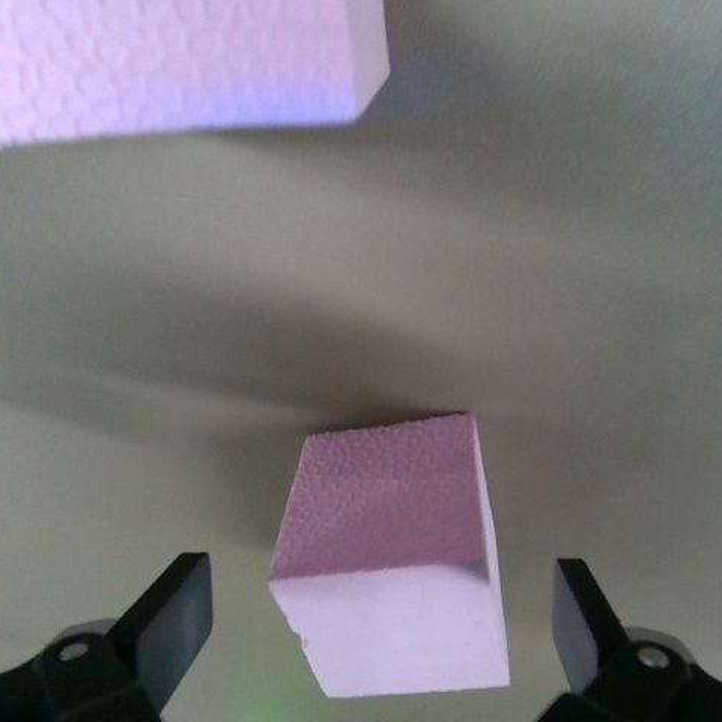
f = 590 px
[request] For a narrow frame that holds only half the photo, left or right, which half should go in so the purple block at pixel <42, 68> is excluded?
[reply] Right.
[request] Rotate the picture so its left edge becomes the top. Is the purple block at pixel <42, 68> now below or above the pink block at pixel <382, 582>?
[reply] Above.
[request] If an ultrasonic sensor beside the lens pinged both, which echo would return first: the purple block at pixel <42, 68> or the pink block at pixel <382, 582>?
[reply] The purple block.
